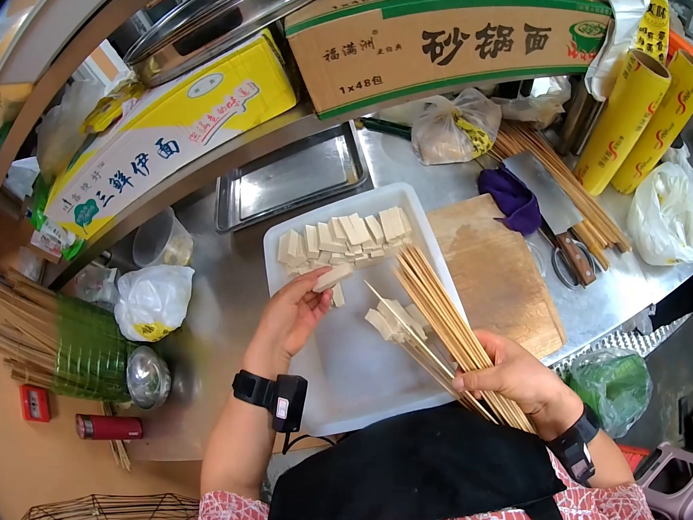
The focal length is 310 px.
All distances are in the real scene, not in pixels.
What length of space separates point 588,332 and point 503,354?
343mm

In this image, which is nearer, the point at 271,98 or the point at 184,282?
the point at 271,98

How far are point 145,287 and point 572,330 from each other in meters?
0.865

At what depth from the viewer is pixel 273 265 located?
508 millimetres

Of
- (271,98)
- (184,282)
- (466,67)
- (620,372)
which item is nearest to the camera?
(466,67)

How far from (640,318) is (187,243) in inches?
45.28

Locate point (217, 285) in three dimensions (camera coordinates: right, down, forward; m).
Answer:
(-0.328, 0.060, 0.723)

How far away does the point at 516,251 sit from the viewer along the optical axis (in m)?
0.507

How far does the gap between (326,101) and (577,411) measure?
1.501 ft

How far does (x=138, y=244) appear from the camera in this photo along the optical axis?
0.667m

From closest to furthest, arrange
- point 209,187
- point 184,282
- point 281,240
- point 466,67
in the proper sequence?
point 466,67, point 281,240, point 184,282, point 209,187

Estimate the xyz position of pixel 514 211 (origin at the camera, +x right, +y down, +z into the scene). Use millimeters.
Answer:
(320, -97, 519)

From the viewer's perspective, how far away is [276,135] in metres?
0.491

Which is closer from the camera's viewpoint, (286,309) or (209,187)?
(286,309)

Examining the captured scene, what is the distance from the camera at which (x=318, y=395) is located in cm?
47.5

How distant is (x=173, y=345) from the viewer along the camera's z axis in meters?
0.666

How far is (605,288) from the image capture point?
0.471 m

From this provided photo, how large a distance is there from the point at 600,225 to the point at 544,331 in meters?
0.285

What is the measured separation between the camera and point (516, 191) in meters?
0.536

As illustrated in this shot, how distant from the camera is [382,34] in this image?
269 millimetres

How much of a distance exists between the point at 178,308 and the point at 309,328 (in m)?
0.394

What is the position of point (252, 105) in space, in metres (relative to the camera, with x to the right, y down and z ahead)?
(-0.136, -0.211, 0.368)

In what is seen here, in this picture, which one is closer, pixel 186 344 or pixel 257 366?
pixel 257 366
